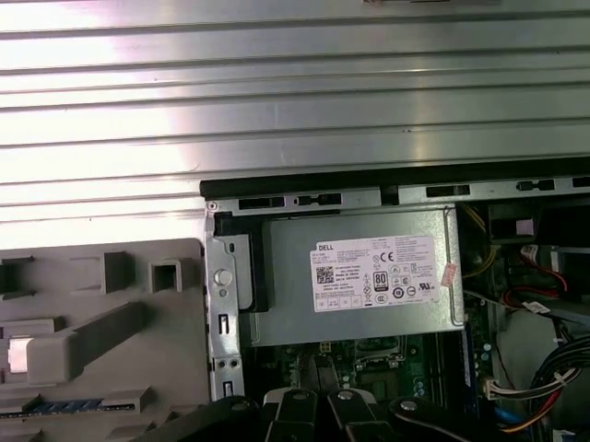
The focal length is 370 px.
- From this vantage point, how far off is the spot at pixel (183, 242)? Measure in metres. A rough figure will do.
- 0.37 m
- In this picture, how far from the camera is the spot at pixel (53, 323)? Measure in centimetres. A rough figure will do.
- 35 cm
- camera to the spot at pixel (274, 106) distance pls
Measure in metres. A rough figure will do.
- 0.39 m
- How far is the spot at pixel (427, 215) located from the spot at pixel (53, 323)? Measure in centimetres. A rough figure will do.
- 36 cm
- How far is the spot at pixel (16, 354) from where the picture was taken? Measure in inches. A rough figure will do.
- 14 in
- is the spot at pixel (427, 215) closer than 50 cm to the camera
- yes
